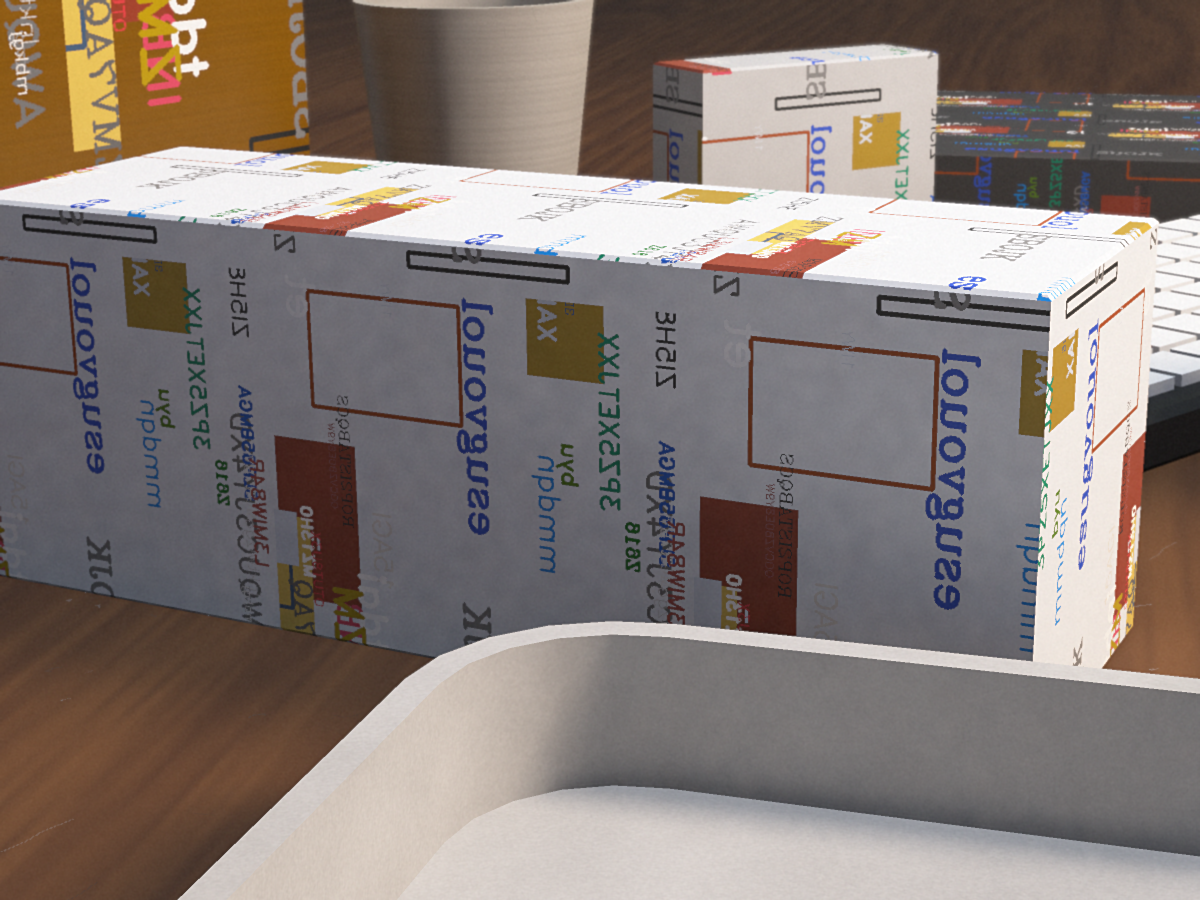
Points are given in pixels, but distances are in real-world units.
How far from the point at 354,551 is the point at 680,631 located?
0.086 meters

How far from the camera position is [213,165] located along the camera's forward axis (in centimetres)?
43.6

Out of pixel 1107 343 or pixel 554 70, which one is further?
pixel 554 70

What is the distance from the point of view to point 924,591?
334 millimetres

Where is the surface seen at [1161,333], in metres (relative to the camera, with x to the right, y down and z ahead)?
(0.141, -0.029, 0.540)

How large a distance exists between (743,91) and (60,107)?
208 millimetres

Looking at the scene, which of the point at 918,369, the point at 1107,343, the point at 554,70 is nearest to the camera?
the point at 918,369

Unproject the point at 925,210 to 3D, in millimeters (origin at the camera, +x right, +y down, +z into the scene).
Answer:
(58, -42, 380)

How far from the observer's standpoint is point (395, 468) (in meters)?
0.375

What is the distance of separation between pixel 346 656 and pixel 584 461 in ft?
0.203

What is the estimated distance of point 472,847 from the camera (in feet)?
1.006

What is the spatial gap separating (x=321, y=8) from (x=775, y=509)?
53.79 inches

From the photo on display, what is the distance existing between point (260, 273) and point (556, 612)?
79 millimetres

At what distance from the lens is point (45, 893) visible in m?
0.301

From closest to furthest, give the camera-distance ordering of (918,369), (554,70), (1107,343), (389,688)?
(918,369), (1107,343), (389,688), (554,70)

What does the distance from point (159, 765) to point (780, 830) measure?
10.1cm

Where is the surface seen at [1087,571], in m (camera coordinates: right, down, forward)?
(0.081, 0.020, 0.355)

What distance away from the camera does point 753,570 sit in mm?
347

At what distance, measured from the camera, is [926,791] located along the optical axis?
1.022 feet

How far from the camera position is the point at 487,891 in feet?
0.965

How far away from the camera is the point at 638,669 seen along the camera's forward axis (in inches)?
12.58

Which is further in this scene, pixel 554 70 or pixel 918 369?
pixel 554 70
